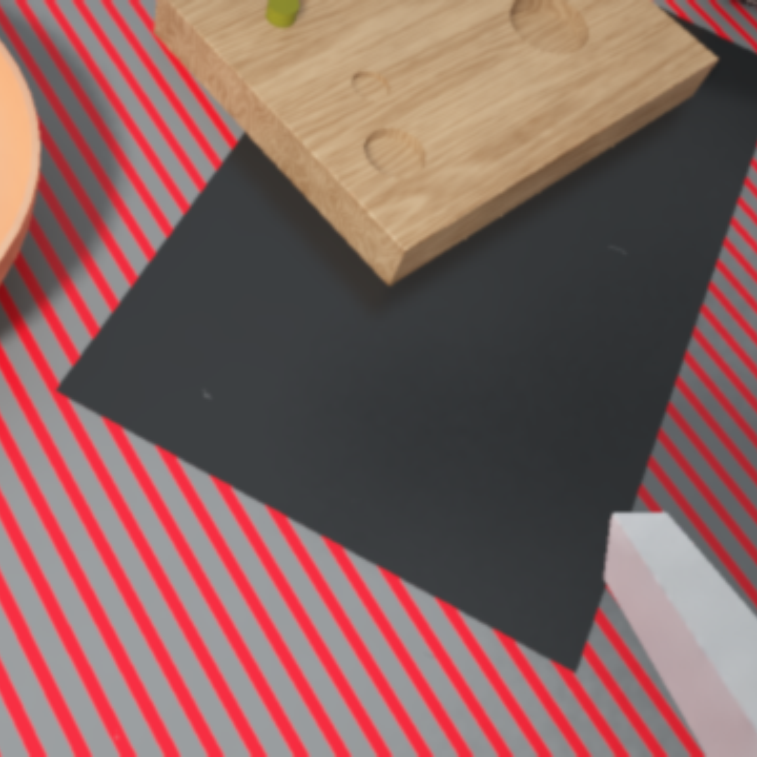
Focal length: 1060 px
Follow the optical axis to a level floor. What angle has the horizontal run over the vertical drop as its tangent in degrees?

33°.

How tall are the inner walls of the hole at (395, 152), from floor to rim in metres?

0.006 m.

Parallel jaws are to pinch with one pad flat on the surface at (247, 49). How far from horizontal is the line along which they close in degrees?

90°.

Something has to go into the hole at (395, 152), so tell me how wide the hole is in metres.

0.028 m.

